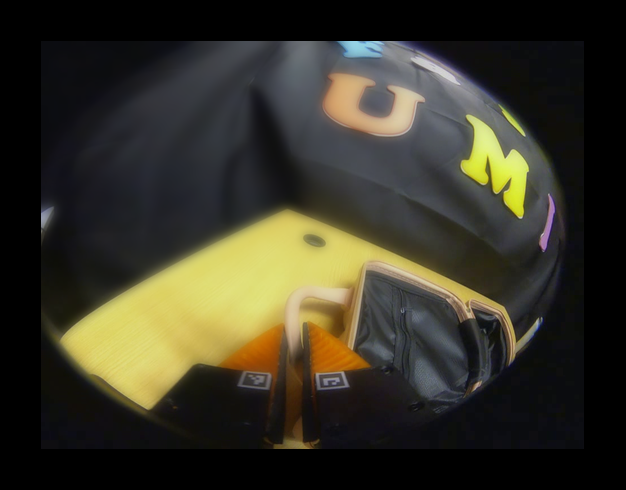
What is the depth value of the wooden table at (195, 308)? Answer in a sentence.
The wooden table at (195, 308) is at a depth of 0.171 m.
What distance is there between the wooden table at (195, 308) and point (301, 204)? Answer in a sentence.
The estimated distance from point (301, 204) to the wooden table at (195, 308) is 0.425 m.
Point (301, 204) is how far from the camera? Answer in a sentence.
Point (301, 204) is at a depth of 0.517 m.
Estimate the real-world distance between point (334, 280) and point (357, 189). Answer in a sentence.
The segment joining point (334, 280) and point (357, 189) has a length of 0.287 m.
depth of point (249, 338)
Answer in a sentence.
The estimated depth of point (249, 338) from the camera is 0.170 m.
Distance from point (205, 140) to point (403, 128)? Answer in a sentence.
Measured point to point, point (403, 128) and point (205, 140) are 0.533 m apart.
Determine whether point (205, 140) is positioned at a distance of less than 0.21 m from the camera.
no
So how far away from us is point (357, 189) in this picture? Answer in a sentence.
Point (357, 189) sits 0.444 m from the camera.
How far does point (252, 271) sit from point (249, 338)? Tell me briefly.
Straight-line distance, point (249, 338) to point (252, 271): 0.119 m.
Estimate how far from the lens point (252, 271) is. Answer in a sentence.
Relative to the camera, point (252, 271) sits at a depth of 0.261 m.
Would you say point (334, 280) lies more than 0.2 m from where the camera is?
yes
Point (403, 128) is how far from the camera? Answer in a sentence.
The camera is separated from point (403, 128) by 0.336 m.
